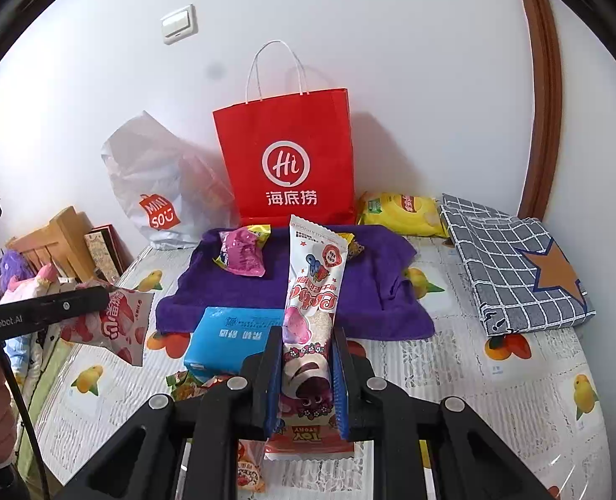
> distance camera the spot at pixel column 251, row 137
(Unit: meters) Round it. Leave out the unit.
0.40
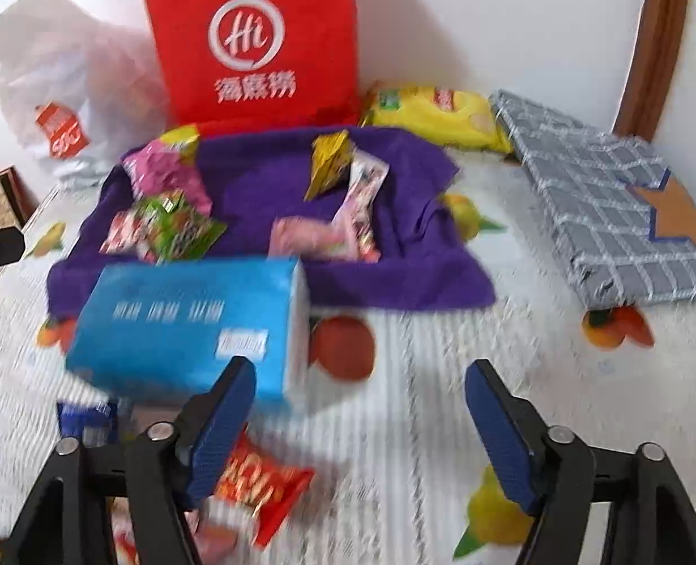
> distance camera the blue box at column 182, row 329
(Unit: meters) Round it. Leave out the unit.
0.18
